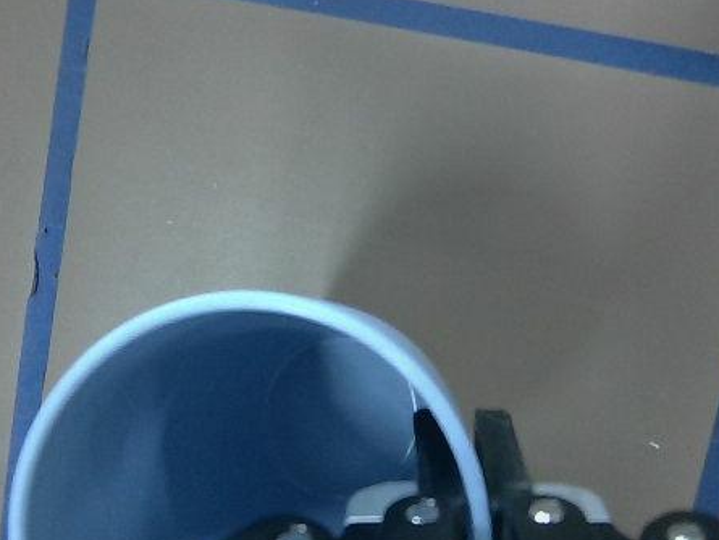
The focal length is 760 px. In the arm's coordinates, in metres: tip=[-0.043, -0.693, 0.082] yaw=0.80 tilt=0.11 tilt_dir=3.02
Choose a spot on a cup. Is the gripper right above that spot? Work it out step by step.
Cup: at (227, 411)
Spot straight below the gripper: (465, 459)
Error right in the image ≈ -0.069 m
Error up in the image ≈ -0.006 m (measured parallel to the ground, though from here the point appears above the landing spot)
Image right, in the arm's axes = (cos(yaw), sin(yaw)) = (cos(0.80), sin(0.80)) = (0.697, 0.717)
Image up, in the arm's axes = (-sin(yaw), cos(yaw)) = (-0.717, 0.697)
Move = error right * image right + error up * image up = -0.069 * (0.697, 0.717) + (-0.006) * (-0.717, 0.697) = (-0.044, -0.054) m
Goal = tip + move = (-0.043, -0.693) + (-0.044, -0.054) = (-0.087, -0.747) m
Length of the move = sqrt((-0.044)^2 + (-0.054)^2) = 0.070 m
Lined up (within 0.02 m)? 0.070 >= 0.02, so no
